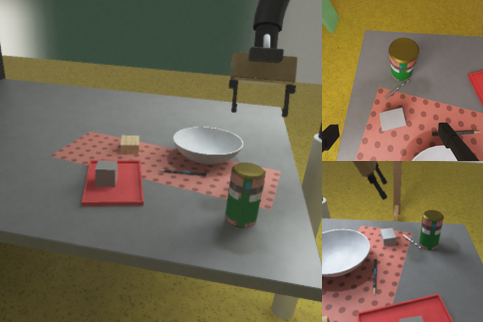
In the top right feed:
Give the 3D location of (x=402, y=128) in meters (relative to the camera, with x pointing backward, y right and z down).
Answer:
(-0.278, 0.000, 0.131)

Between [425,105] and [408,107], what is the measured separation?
1.93 inches

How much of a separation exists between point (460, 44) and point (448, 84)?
0.538 feet

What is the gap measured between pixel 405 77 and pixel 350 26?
144.1 centimetres

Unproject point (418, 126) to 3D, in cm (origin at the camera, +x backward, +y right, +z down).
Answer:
(-28.2, 4.4, 12.7)

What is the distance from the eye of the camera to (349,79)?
109.1cm

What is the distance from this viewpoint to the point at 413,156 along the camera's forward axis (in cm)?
25.8

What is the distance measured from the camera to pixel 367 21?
1.377 metres

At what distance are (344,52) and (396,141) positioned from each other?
1255mm

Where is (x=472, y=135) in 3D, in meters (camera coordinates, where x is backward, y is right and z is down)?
(-0.282, 0.184, 0.146)

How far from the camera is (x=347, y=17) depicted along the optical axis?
138.6 cm

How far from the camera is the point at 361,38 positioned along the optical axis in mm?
1281

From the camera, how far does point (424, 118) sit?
0.289 m

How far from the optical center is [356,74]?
323 mm

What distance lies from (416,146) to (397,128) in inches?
2.51

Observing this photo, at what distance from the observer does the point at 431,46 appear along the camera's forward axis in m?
0.371

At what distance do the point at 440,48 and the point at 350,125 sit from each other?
0.376 m

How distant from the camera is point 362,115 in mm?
283
